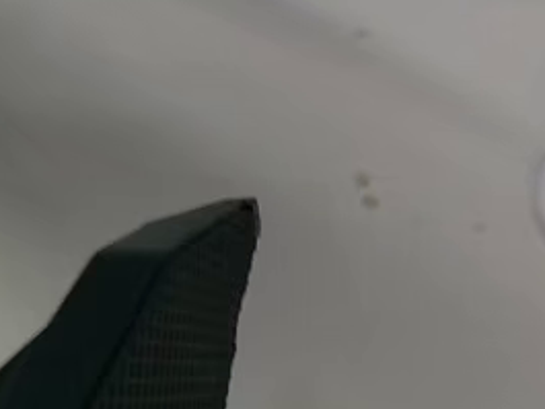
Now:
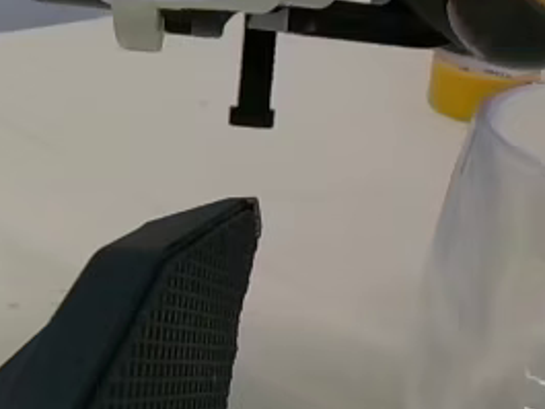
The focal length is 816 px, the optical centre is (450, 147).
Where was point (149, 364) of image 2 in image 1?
on the gripper
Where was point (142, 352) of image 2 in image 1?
on the gripper
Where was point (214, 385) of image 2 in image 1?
on the gripper
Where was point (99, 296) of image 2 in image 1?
on the gripper
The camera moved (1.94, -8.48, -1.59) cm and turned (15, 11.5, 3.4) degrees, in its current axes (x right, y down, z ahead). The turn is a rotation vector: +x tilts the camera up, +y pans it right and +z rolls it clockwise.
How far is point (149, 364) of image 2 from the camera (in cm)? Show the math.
In image 1: it moves with the camera, so can't triangulate
Depth ≈ 6.9 cm
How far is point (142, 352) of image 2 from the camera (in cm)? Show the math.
In image 1: it moves with the camera, so can't triangulate
Depth ≈ 6.8 cm
